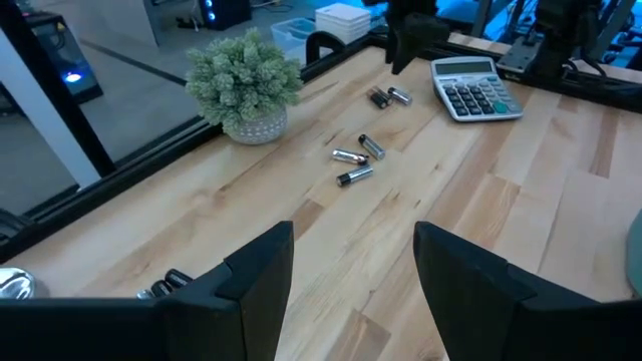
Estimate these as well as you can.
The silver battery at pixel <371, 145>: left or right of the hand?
Should be right.
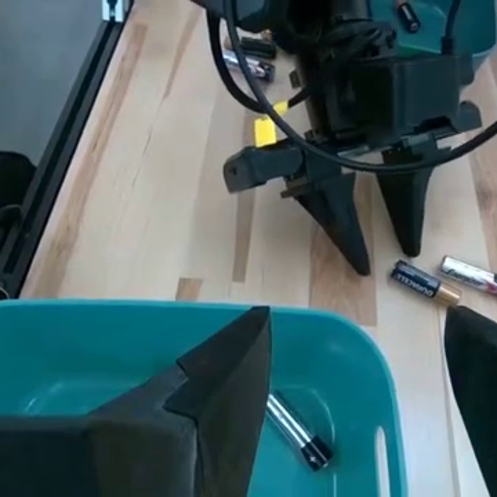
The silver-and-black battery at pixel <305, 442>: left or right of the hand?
Should be left.
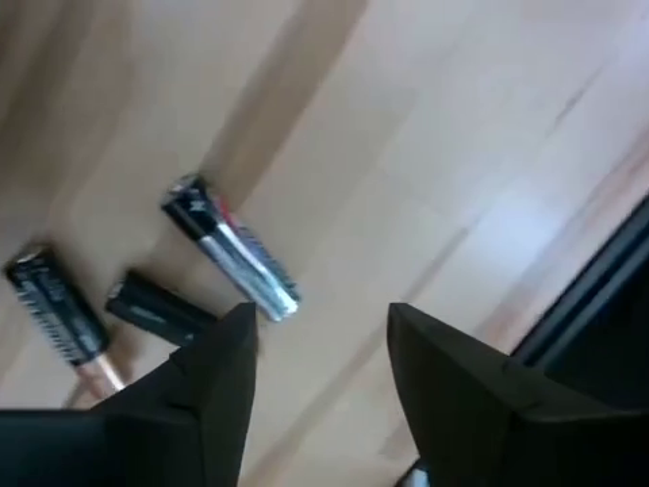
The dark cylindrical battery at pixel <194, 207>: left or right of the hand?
Should be left.
